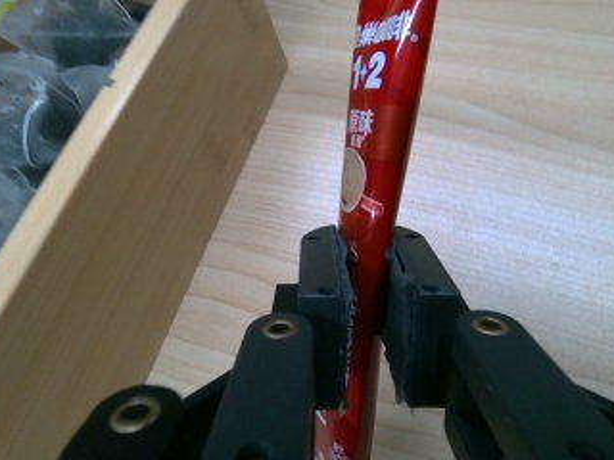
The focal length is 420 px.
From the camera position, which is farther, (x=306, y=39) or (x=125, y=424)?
(x=306, y=39)

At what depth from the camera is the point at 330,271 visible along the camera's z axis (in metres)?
0.08

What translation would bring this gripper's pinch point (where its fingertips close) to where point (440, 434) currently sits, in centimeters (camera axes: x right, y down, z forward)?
(3.2, 6.3, 2.8)

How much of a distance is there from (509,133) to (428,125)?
0.03m

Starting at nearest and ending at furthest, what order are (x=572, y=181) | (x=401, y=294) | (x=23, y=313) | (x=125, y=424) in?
1. (x=125, y=424)
2. (x=401, y=294)
3. (x=23, y=313)
4. (x=572, y=181)

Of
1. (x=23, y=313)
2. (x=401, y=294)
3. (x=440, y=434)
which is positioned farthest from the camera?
(x=440, y=434)

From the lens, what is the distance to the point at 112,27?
6.63 inches

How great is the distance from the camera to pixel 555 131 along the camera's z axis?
17.1 centimetres

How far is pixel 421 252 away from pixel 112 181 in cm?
10.1

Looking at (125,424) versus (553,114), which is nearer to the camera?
(125,424)

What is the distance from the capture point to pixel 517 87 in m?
0.18

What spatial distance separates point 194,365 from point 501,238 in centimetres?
13.2

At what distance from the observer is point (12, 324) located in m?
0.12

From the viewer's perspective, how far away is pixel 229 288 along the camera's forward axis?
18.1 centimetres

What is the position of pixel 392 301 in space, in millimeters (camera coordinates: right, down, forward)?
(17, 15, 85)

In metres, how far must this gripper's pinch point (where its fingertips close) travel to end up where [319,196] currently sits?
0.08

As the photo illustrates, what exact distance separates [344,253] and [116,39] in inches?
5.54

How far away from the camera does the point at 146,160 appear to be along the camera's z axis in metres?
0.15

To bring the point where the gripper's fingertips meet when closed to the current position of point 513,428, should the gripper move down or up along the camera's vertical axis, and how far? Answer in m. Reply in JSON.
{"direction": "down", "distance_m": 0.017}

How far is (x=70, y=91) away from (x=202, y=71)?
0.05 metres

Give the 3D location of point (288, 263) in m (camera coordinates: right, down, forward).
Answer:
(-0.008, 0.014, 0.178)

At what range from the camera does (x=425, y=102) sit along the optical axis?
0.19 m

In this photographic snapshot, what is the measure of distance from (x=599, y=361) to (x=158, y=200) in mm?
165

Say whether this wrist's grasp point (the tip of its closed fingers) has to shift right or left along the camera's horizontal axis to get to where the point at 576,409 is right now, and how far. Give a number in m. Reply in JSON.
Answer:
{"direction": "right", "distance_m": 0.020}

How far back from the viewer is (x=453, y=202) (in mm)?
170

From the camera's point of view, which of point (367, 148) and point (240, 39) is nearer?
point (367, 148)

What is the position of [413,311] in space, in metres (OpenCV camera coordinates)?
(0.019, 0.014, 0.073)
